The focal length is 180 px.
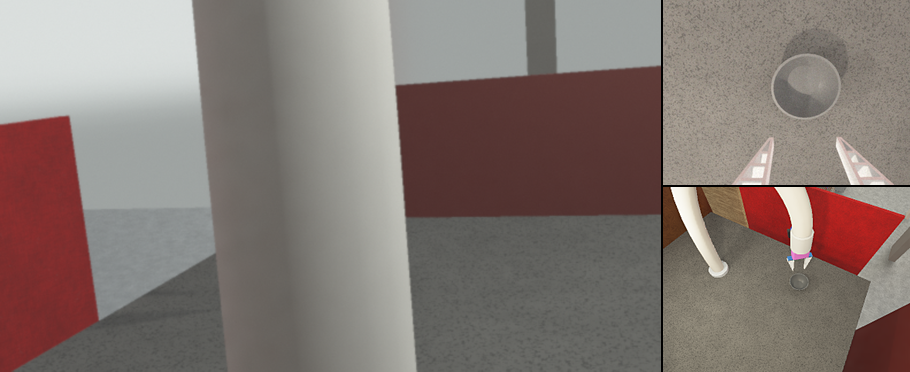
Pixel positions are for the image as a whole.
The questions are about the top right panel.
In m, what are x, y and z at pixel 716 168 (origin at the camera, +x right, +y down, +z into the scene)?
(-0.122, 0.133, 0.310)

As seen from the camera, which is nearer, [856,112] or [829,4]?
[829,4]

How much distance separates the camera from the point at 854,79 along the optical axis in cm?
25.2

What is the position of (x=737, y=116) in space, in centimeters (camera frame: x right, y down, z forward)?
(-7.6, 3.7, 27.3)

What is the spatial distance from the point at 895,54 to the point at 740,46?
0.696 ft

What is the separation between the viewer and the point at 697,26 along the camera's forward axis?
22.7 cm

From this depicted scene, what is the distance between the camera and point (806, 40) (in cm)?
23.3

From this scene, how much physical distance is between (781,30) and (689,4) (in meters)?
0.12

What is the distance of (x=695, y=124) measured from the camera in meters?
0.28

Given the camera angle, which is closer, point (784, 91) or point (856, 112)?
point (784, 91)

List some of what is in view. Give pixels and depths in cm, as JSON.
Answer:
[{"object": "bowl", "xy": [805, 86], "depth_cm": 25.2}]

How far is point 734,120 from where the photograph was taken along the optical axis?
27.6 centimetres

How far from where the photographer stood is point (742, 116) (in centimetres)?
27.3

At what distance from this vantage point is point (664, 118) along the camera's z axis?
274 mm

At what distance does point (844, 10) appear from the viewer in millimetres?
220

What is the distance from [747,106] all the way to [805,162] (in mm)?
143

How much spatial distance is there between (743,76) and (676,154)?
0.599 feet

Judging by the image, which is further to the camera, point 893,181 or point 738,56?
point 893,181
